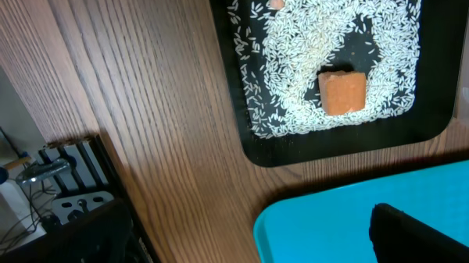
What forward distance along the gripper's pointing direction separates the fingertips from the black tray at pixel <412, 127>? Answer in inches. 6.4in
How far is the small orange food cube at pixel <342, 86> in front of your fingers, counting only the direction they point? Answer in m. 0.143m
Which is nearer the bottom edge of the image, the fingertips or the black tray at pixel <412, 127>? the fingertips
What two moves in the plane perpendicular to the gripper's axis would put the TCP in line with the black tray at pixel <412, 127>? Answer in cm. right by 16.8cm; down by 4.7cm
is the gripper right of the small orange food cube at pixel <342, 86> no
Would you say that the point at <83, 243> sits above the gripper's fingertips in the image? no
